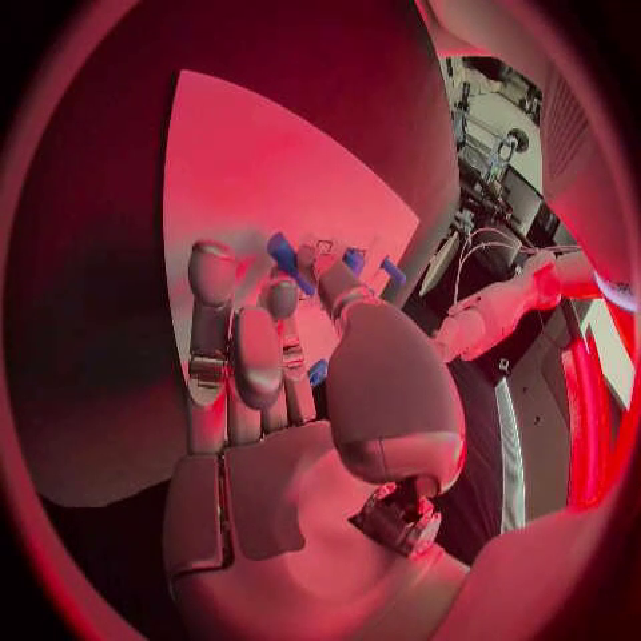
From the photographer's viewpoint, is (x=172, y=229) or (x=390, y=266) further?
(x=390, y=266)

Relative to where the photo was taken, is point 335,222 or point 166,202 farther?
point 335,222

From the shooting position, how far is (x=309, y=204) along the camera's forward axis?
132 mm

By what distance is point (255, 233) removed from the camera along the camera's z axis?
0.382 feet

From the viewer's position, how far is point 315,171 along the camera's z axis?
0.383ft

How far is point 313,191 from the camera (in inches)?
4.98

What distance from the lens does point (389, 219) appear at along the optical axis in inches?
8.84

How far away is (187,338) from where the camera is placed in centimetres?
12.4

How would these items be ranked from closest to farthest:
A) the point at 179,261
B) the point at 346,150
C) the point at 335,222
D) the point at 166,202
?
1. the point at 166,202
2. the point at 179,261
3. the point at 346,150
4. the point at 335,222

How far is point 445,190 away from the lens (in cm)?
31.9

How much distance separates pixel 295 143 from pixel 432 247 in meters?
0.596

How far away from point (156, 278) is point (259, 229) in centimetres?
7.5

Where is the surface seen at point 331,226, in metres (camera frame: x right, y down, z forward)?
(0.015, -0.072, 0.162)

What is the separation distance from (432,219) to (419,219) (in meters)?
0.100

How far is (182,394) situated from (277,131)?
21.1 cm

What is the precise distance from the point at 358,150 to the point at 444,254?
1.670 metres

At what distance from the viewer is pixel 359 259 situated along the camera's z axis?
0.174m

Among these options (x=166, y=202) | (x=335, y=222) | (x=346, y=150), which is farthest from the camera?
(x=335, y=222)

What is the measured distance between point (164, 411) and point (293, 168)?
230 millimetres

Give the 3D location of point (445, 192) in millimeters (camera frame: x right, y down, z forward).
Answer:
(311, -246, 324)

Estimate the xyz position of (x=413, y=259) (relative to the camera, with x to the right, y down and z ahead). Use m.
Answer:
(0.260, -0.129, 0.428)

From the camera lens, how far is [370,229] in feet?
0.682

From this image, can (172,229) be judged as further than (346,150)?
No
